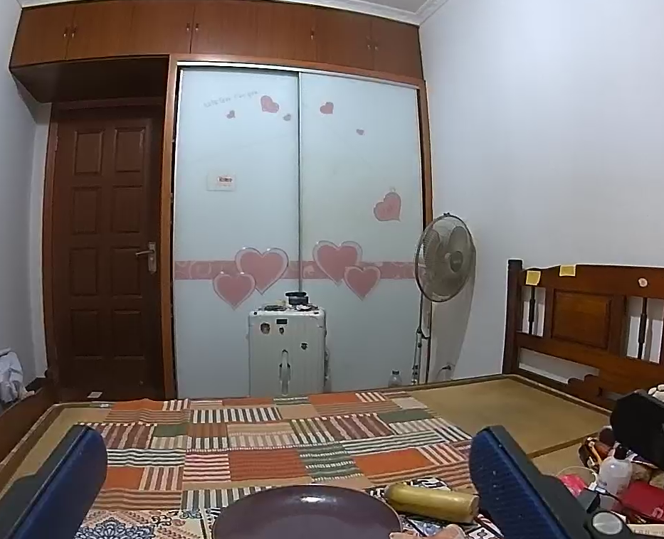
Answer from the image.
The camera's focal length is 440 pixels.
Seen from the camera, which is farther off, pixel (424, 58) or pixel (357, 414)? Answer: It would be pixel (424, 58).
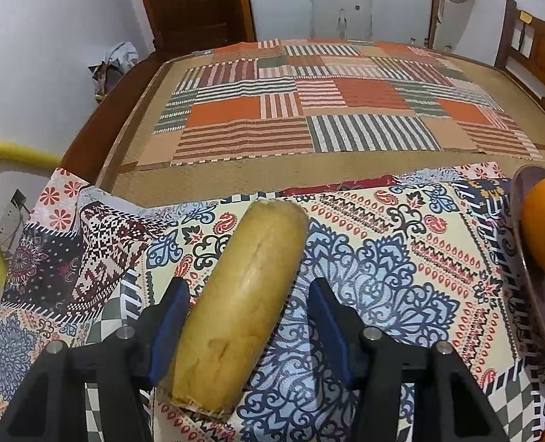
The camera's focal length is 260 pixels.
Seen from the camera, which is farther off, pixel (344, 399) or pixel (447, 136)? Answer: It would be pixel (447, 136).
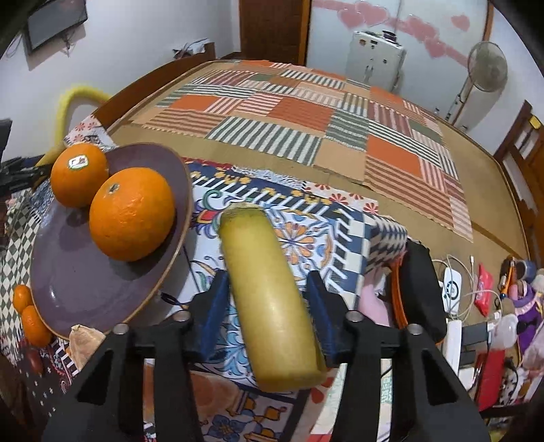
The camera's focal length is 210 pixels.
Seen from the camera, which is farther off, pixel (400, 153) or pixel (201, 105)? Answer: It would be pixel (201, 105).
